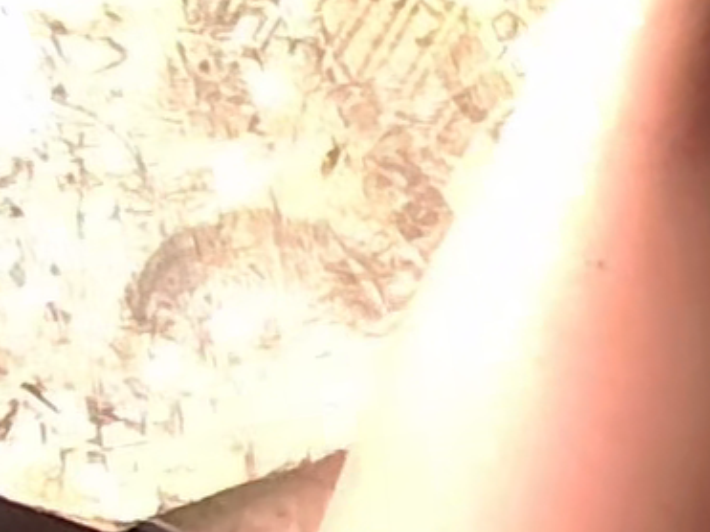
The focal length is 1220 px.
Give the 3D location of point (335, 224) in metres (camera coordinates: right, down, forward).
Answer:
(-0.008, -0.018, 0.523)

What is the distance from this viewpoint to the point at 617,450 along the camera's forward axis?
0.19 metres

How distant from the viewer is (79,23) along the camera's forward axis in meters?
0.54

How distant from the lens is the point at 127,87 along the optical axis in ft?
1.75

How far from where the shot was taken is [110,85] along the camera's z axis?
21.20 inches

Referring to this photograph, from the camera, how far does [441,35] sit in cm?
50.7

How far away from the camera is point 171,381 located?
0.54 m

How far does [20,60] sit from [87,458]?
176mm

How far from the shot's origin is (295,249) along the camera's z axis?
0.53 metres

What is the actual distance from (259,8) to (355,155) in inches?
2.98

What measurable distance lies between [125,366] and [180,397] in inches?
1.09

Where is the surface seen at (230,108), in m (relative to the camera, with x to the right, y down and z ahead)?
(-0.053, -0.069, 0.529)

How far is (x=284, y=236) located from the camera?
528 mm

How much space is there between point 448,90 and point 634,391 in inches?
12.87

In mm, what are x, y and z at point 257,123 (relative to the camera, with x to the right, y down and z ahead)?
(-42, -62, 527)

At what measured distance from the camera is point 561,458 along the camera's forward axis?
19.1cm
